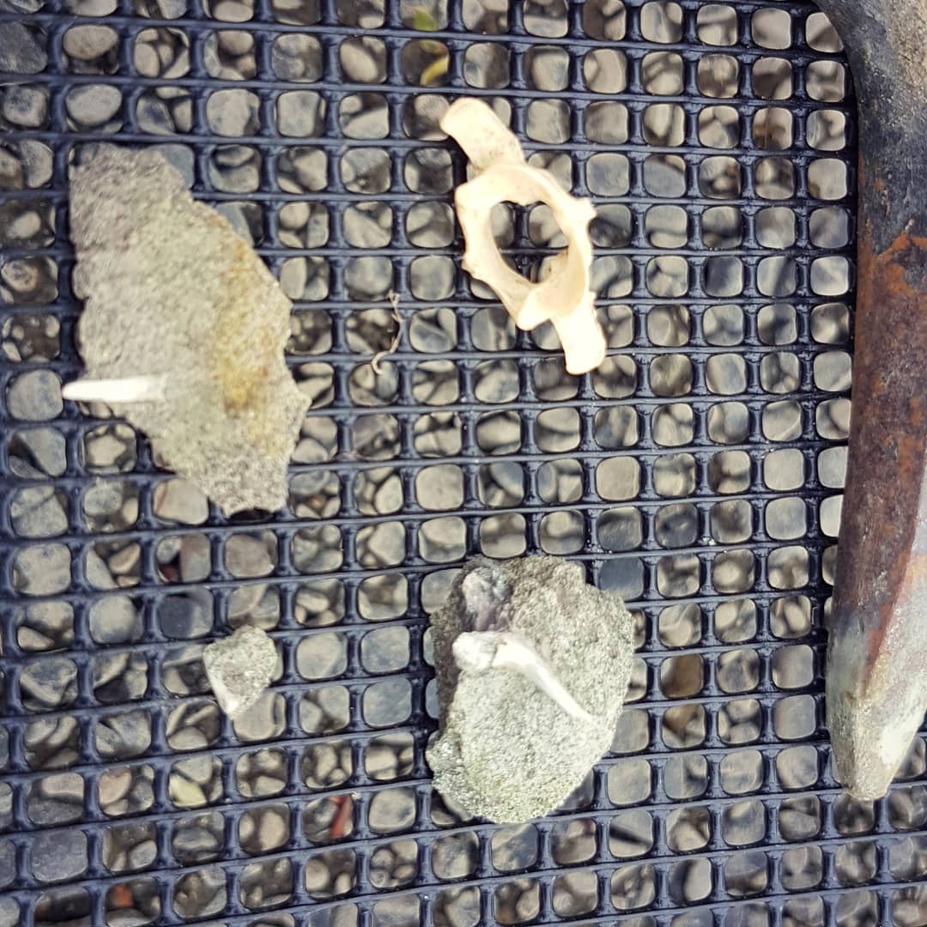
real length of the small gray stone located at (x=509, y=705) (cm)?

About 4.6 centimetres.

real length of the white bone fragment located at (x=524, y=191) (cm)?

About 5.1 centimetres.

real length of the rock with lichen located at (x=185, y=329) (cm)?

About 6.5 centimetres.

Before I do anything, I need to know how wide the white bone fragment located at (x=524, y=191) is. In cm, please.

About 2.4 centimetres.

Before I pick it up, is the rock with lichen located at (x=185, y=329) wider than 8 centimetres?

No.

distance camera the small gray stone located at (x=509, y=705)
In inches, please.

About 9.5 inches.

